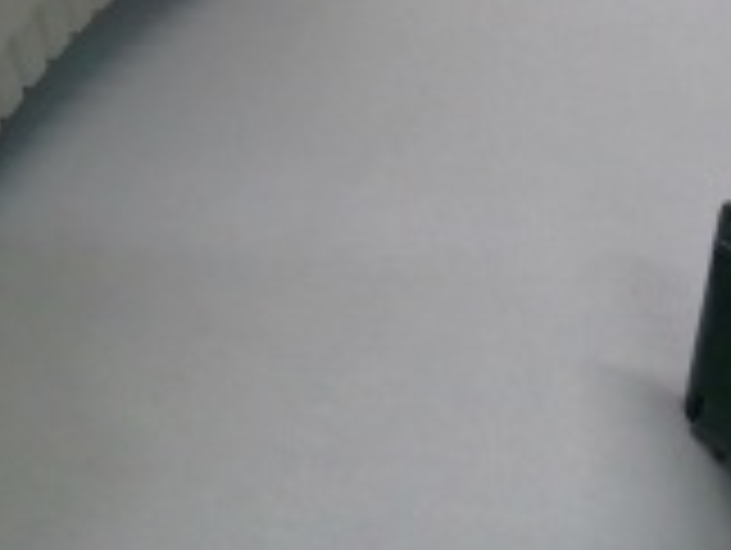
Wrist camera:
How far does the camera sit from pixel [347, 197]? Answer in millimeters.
126 mm.
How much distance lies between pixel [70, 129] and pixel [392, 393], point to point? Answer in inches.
2.2 in.
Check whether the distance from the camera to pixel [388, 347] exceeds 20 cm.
Nope.
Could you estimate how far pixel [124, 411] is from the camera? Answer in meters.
0.101 m.
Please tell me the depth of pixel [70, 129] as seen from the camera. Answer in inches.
5.0 in.
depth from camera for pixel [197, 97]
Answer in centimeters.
13.5 cm.
